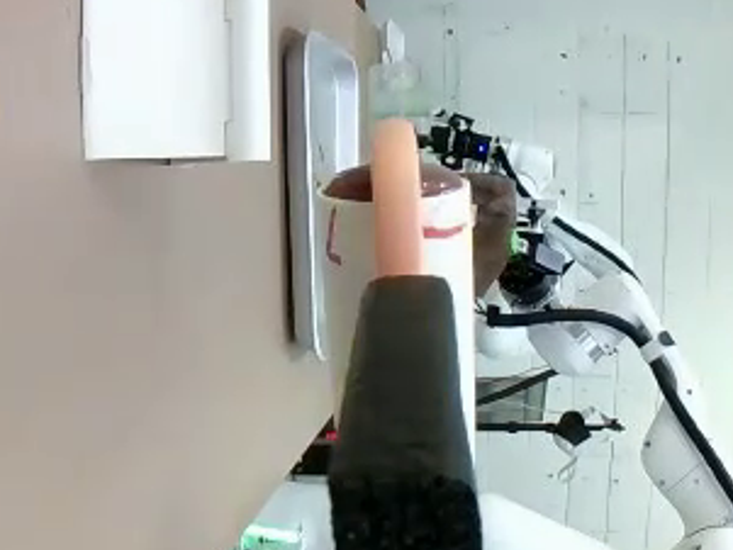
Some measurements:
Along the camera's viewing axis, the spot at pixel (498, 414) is 9.6 ft out.
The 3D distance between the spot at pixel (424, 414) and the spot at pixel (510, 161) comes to 7.3 ft.
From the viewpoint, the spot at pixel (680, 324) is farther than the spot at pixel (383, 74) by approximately 4.6 ft.
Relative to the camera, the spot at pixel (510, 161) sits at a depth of 7.5 ft.
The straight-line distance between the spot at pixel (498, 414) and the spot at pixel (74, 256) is 8.4 ft.
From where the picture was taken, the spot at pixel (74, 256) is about 1.5 ft away.
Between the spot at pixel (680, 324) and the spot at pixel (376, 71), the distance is 7.1 ft.
